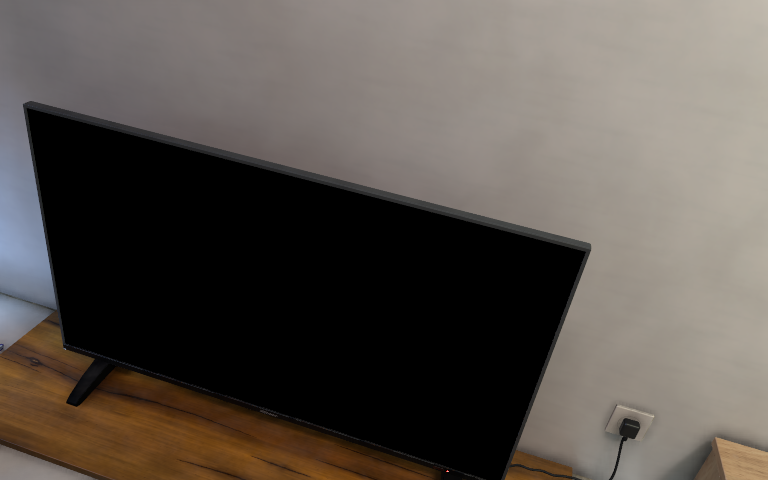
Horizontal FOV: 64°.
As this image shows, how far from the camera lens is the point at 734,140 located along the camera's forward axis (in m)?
1.06

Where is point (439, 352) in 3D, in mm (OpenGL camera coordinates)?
(111, -225, -1225)

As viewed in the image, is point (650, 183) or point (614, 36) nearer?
point (614, 36)

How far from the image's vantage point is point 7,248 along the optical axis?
5.498ft

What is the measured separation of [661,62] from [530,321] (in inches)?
19.68

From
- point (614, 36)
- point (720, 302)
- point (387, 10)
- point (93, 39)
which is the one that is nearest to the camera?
point (614, 36)

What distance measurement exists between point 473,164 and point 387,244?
23.9 centimetres

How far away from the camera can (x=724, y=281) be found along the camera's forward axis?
3.867 feet

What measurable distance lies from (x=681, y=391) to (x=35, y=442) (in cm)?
141.0

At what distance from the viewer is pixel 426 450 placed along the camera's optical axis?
136.6 centimetres

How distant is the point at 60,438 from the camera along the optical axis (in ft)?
4.48

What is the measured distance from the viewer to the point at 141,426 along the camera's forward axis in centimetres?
142.3

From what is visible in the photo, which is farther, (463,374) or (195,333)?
(195,333)

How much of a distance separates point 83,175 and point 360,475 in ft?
2.90

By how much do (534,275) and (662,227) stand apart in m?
0.28

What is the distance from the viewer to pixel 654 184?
112.7 centimetres

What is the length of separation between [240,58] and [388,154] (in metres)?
0.35

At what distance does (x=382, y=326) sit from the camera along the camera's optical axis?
4.045 feet

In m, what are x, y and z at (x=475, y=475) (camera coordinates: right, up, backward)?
(0.203, -0.523, -1.362)

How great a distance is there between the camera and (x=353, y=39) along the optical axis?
1149 mm

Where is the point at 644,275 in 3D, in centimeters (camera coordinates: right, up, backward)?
(51.7, -7.0, -121.7)

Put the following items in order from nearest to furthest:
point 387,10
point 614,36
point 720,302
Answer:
point 614,36, point 387,10, point 720,302

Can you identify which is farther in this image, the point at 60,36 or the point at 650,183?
the point at 60,36
